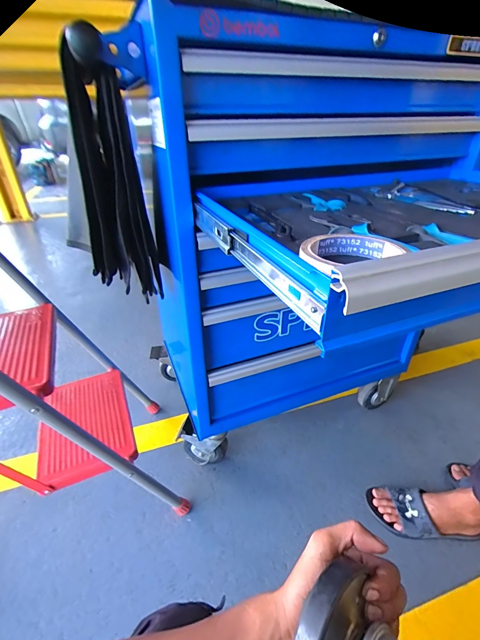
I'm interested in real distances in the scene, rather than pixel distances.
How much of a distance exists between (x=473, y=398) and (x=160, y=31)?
1.26 m

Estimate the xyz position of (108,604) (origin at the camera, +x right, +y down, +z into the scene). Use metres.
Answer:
(-0.260, 0.564, 0.629)

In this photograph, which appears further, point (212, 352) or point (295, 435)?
point (295, 435)

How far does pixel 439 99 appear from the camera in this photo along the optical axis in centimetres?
60.6

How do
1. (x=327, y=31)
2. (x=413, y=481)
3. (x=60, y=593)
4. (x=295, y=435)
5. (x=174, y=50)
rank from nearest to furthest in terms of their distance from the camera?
(x=174, y=50)
(x=327, y=31)
(x=60, y=593)
(x=413, y=481)
(x=295, y=435)

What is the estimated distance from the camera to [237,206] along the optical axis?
51.1 centimetres

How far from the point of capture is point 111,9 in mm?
1036

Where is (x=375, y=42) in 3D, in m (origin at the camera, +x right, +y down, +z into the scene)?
(0.197, -0.404, 0.463)

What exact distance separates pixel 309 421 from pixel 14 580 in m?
0.81

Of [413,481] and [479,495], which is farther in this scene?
[413,481]

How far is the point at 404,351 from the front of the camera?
919 mm

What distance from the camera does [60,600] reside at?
0.62 meters

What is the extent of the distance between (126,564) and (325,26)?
40.80 inches

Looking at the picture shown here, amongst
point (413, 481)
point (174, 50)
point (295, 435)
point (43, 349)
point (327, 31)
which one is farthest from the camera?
point (295, 435)

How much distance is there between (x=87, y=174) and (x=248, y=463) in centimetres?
80.6

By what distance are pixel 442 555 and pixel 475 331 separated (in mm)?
972

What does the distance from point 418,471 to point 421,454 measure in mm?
59

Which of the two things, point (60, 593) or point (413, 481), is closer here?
point (60, 593)

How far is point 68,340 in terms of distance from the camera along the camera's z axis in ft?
4.36

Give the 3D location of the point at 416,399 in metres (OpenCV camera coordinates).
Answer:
(0.602, 0.273, 1.088)

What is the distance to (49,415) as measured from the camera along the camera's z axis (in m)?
0.49

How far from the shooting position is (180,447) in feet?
3.08

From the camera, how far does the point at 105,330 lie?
142.9cm
